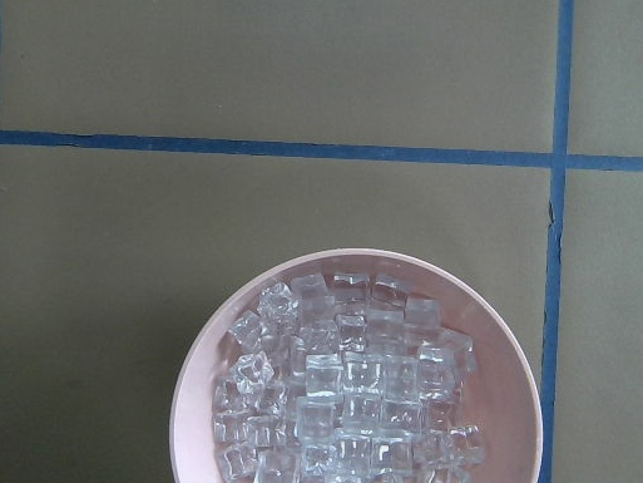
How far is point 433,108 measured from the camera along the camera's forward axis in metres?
0.41

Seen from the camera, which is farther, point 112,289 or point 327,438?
point 112,289

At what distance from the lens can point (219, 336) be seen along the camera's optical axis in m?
0.35

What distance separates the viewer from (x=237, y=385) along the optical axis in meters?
0.36

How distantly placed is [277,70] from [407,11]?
101mm

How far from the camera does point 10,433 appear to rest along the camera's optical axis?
0.41 m

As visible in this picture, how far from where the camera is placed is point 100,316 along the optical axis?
40.9 centimetres

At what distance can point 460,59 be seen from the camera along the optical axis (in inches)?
16.05

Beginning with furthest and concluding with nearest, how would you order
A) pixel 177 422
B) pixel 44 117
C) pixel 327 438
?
pixel 44 117 > pixel 327 438 > pixel 177 422

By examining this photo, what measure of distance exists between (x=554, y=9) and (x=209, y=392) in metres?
0.35

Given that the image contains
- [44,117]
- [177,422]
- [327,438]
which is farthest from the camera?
[44,117]

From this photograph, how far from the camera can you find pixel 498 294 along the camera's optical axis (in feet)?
1.36

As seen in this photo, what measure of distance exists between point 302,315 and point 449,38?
0.22 m

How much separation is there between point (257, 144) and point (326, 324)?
137 mm

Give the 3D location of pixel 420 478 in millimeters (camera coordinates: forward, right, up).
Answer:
(364, 61, -146)

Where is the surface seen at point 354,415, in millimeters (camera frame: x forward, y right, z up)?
(359, 20, -107)

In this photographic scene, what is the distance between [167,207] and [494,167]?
233 mm

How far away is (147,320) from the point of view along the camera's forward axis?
410mm

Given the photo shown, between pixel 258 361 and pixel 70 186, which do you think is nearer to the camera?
pixel 258 361

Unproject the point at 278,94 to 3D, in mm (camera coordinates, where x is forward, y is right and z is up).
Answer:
(407, -30, 104)

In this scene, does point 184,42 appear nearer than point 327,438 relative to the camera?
No

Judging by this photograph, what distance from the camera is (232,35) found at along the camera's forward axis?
40.4cm

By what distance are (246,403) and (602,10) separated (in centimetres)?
36.2
